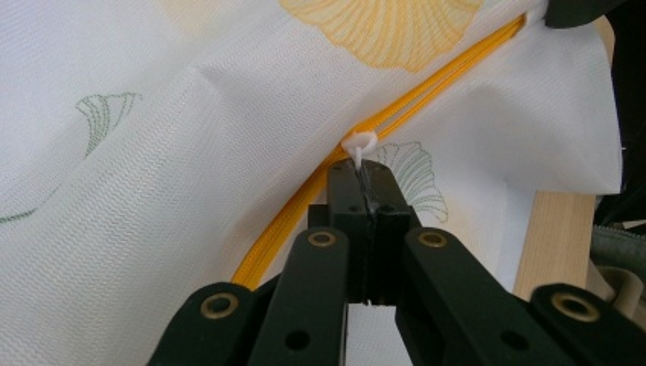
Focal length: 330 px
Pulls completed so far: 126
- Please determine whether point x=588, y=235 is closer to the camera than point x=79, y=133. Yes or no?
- no
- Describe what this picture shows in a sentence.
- A black gripper holds the white pull of a yellow-orange zipper on white fabric printed with yellow and green leaf-like shapes.
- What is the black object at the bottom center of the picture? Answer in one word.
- Gripper
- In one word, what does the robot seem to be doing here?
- Zipping
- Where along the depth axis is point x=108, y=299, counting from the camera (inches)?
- ~3.0 inches
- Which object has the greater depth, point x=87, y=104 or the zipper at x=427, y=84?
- the zipper at x=427, y=84
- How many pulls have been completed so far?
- 126 pulls
